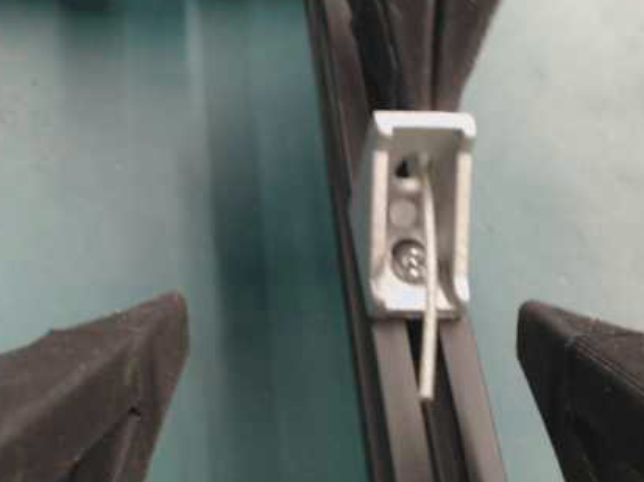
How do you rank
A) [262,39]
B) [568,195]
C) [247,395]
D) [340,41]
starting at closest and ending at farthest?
[247,395]
[340,41]
[568,195]
[262,39]

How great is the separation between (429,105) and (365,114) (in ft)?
0.11

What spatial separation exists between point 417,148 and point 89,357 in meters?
0.08

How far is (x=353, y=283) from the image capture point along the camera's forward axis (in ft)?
0.66

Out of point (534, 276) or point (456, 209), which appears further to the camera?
point (534, 276)

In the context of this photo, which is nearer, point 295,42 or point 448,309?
point 448,309

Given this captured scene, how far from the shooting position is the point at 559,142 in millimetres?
280

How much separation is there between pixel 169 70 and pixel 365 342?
11.8 centimetres

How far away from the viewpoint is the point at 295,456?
202mm

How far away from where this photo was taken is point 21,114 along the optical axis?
0.26 m

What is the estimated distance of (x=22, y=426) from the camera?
0.323 feet

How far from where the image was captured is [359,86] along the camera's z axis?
0.23 m

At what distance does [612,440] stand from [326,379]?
0.09m

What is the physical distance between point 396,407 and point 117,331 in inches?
2.25

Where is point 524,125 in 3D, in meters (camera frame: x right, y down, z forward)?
(0.058, -0.033, 0.283)

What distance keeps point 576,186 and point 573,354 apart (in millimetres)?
135

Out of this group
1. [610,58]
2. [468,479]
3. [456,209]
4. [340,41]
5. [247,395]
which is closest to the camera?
[468,479]

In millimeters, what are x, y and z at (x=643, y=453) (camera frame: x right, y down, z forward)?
(40, 26, 121)

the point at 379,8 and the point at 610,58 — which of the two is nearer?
the point at 379,8

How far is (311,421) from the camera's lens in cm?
20.8

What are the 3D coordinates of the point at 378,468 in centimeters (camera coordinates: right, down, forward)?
(1.0, 4.1, 17.7)

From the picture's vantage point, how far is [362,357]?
7.54 inches

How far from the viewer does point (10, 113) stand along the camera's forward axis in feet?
0.84
